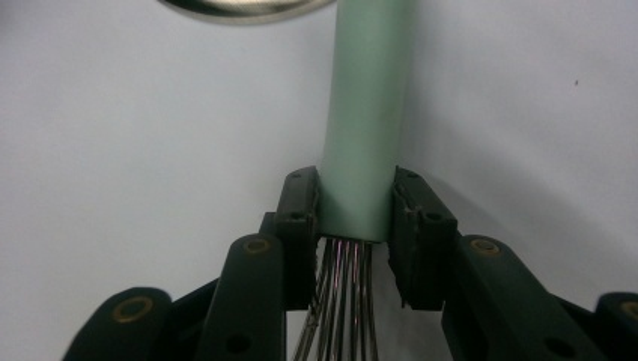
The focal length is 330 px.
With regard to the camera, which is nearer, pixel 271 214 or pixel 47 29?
pixel 271 214

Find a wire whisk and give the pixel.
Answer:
(364, 113)

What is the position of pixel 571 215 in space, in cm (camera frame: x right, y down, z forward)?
(8.5, 1.2, 10.9)

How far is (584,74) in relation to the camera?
0.113 m

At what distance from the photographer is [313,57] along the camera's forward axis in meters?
0.129

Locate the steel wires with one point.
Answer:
(342, 301)

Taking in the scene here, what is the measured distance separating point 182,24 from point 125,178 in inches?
2.74

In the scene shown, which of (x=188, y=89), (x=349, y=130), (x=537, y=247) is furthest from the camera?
(x=188, y=89)

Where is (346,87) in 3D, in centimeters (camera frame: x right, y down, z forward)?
(0.8, -2.5, 8.7)

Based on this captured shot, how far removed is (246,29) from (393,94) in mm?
80

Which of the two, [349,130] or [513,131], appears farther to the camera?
[513,131]

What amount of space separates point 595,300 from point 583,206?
0.030 metres

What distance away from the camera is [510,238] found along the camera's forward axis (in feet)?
0.363

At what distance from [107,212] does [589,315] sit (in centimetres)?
15.7

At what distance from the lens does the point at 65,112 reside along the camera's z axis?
14.3 cm

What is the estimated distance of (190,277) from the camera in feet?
0.413

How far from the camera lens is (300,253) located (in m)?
0.077

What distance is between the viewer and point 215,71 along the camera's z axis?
13.4 cm

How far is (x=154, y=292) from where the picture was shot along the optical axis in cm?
6.2
